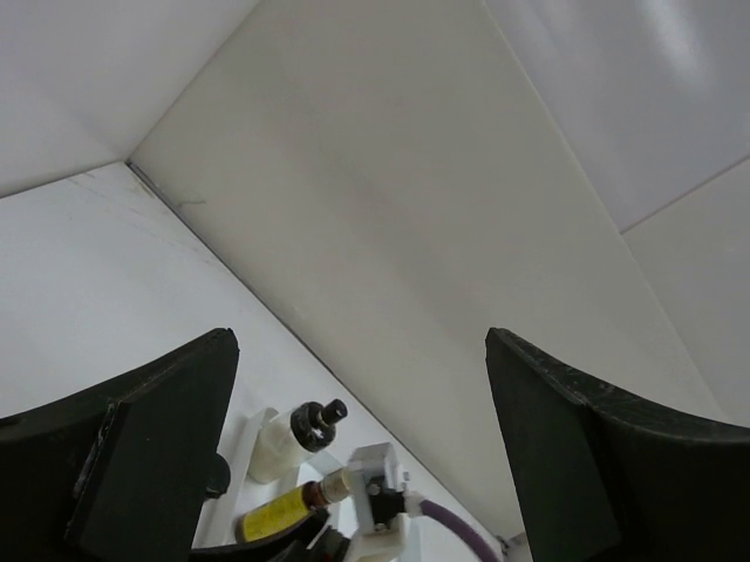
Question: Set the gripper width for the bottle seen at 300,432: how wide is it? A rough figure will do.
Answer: About 0.06 metres

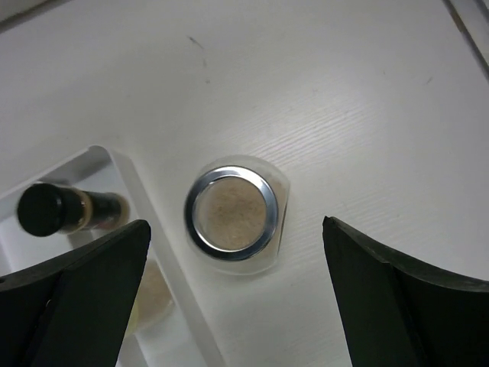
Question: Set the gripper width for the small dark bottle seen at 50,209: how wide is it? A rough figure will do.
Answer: About 0.04 metres

